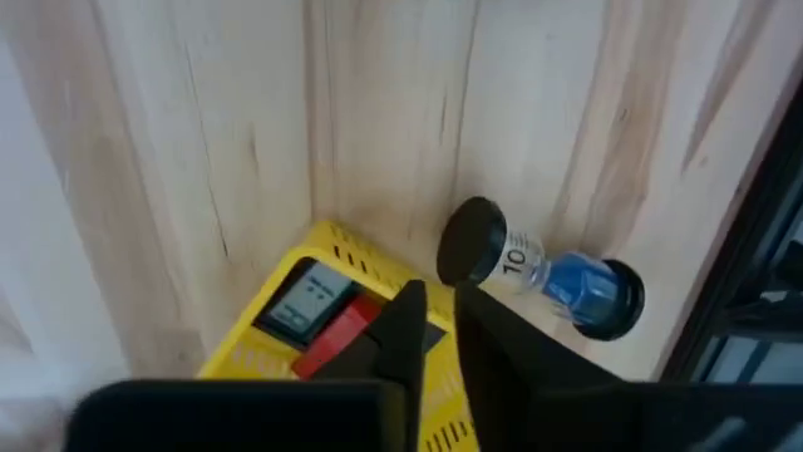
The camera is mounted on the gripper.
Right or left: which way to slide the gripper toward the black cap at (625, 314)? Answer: right
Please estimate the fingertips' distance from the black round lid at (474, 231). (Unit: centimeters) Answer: 8.4 centimeters
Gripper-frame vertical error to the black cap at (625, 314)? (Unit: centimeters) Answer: 6.0 centimeters down
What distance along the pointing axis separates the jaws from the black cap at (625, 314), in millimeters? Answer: 87 millimeters
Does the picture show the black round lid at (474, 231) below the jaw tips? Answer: no
